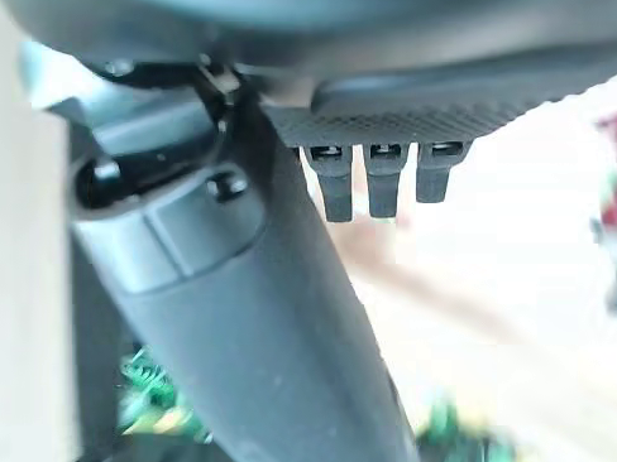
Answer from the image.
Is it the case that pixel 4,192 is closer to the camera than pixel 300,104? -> No
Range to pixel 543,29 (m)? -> 0.045m from the camera.
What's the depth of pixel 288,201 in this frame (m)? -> About 0.058m.
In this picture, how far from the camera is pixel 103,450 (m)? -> Estimated at 0.132m.
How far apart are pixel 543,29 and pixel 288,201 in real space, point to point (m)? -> About 0.039m, straight-line.
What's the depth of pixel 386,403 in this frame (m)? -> Somewhere near 0.078m.
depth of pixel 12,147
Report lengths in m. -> Estimated at 0.086m.
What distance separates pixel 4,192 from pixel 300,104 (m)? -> Around 0.071m, point to point.
